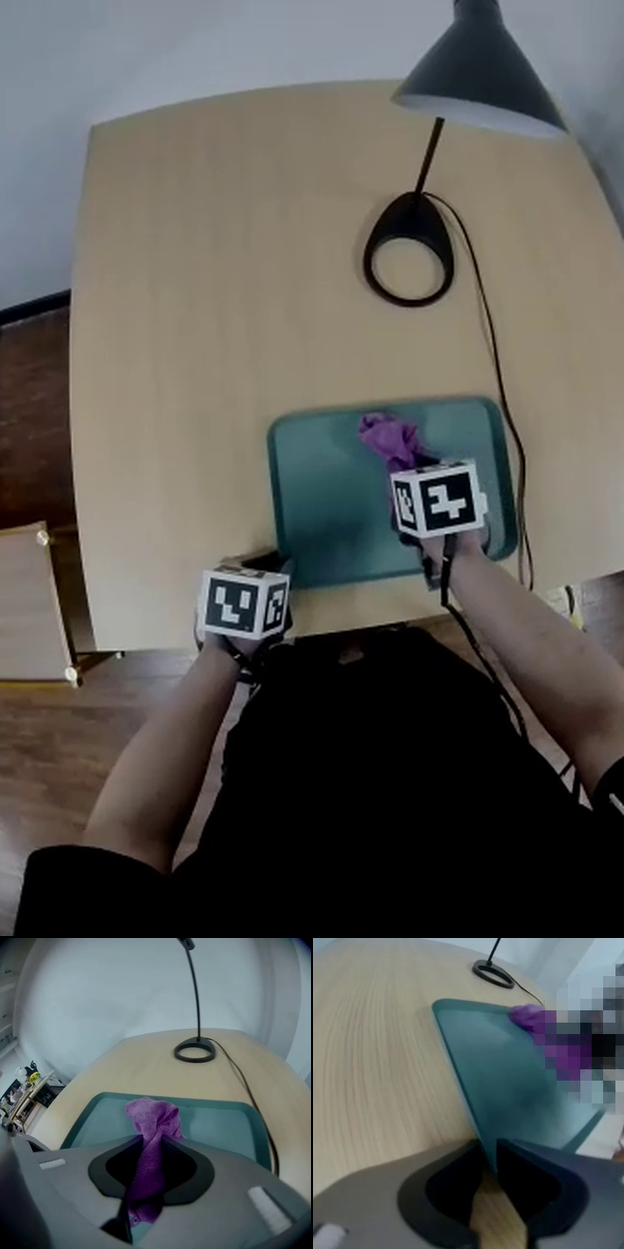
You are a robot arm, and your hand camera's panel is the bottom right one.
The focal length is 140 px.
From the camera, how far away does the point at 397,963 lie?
0.22m

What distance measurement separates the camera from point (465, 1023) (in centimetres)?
18.3

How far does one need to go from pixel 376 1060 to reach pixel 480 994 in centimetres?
24.8

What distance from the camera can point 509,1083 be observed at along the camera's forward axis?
15.7 centimetres

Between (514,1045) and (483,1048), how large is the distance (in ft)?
0.17

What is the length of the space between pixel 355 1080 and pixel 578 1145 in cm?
24.9

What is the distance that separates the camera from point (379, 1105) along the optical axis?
0.336 ft

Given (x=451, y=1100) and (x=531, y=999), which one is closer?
(x=451, y=1100)

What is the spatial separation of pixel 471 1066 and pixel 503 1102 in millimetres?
51

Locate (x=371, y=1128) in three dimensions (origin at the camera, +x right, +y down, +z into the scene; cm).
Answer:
(-6.9, 2.7, 9.3)

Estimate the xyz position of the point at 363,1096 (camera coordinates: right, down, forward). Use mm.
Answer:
(-83, 5, 100)

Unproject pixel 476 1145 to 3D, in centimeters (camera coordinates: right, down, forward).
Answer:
(0.5, 3.9, 10.5)

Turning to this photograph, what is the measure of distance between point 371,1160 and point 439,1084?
8.0cm

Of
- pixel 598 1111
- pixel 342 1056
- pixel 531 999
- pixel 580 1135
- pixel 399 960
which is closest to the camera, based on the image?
pixel 342 1056

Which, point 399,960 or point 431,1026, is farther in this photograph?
point 399,960

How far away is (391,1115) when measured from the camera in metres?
0.10

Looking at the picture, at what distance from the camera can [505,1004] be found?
0.879ft

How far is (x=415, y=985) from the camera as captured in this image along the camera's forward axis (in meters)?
0.19

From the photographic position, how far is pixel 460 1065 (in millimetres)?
145

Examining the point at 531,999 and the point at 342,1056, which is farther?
the point at 531,999

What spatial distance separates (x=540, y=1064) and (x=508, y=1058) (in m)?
0.06

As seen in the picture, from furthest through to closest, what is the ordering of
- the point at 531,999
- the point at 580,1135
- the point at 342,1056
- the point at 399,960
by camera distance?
the point at 531,999, the point at 399,960, the point at 580,1135, the point at 342,1056

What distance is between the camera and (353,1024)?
12.3 centimetres
